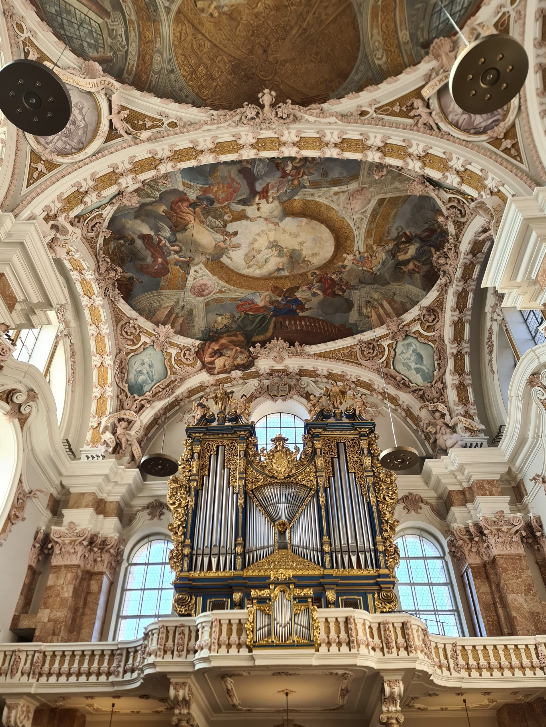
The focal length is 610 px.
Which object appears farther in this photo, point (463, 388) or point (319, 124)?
point (463, 388)

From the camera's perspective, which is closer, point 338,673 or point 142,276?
point 338,673

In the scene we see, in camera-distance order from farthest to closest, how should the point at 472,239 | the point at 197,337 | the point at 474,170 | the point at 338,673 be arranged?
1. the point at 197,337
2. the point at 472,239
3. the point at 474,170
4. the point at 338,673

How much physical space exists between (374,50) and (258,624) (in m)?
10.5

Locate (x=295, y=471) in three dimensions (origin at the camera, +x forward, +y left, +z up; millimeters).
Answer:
(12536, -468, -2197)

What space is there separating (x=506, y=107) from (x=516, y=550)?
8455mm

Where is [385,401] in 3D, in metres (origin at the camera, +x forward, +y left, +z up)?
(16.13, -2.97, -1.00)

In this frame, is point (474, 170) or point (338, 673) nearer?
point (338, 673)

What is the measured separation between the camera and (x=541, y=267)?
33.0 ft

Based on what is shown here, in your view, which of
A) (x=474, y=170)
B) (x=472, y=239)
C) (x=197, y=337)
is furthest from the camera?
(x=197, y=337)

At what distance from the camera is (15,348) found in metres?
12.5

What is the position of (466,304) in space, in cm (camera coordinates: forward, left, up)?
(1485, -470, 143)

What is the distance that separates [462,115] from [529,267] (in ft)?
10.7

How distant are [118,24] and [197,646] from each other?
11.1 m

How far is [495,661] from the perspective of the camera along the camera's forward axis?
10063 millimetres

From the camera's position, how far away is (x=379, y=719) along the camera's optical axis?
9824mm

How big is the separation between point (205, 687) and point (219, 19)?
39.6 ft

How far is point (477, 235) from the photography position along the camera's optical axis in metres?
13.3

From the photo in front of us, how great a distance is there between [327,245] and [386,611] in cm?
869

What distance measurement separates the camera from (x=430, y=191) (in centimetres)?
1311

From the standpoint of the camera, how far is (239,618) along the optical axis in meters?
9.55

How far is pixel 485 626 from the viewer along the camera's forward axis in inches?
467

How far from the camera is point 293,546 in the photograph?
11.3m
